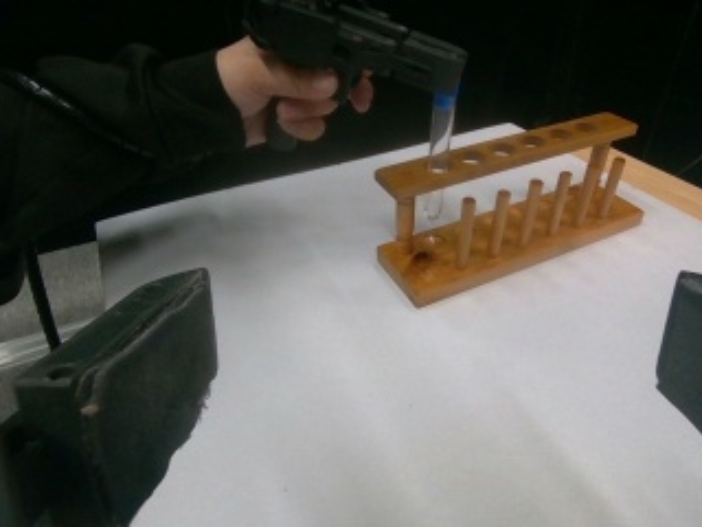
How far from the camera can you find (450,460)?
10.08 inches

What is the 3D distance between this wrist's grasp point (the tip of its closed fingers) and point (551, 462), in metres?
0.20

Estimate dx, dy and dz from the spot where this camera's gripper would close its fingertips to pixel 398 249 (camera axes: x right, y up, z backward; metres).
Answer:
(0.021, 0.018, -0.270)

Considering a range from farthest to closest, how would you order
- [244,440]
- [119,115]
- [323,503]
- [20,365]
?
[20,365] > [119,115] > [244,440] > [323,503]

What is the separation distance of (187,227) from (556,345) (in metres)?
0.34

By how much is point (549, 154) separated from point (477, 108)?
1.23 m

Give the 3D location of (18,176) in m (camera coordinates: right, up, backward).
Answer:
(-0.219, 0.057, -0.331)

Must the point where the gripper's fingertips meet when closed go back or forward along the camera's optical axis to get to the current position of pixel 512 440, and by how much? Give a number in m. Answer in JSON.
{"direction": "forward", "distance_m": 0.151}

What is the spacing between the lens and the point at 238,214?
0.48 metres

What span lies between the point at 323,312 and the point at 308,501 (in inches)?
5.52

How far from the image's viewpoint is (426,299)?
351 millimetres

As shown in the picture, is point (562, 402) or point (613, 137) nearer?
point (562, 402)

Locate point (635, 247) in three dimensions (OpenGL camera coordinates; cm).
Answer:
(24.6, 1.4, -39.4)

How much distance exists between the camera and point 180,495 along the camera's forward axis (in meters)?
0.25

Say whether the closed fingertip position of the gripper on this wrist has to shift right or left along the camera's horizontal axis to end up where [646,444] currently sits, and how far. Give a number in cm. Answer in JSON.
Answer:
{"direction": "right", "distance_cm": 14.7}

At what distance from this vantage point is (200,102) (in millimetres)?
331

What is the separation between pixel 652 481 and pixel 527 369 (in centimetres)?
8.9

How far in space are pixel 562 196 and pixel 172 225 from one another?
1.154 feet

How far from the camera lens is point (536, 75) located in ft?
4.71

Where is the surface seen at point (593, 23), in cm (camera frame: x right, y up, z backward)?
(69.3, 68.8, -130.5)

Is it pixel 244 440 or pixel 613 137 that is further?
pixel 613 137

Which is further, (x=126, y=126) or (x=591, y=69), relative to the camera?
(x=591, y=69)

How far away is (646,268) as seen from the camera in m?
0.37

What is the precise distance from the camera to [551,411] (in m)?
0.27

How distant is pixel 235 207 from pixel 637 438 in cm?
39.1

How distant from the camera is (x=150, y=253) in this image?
43.2 centimetres

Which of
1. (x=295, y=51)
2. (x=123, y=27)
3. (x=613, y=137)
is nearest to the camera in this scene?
(x=295, y=51)
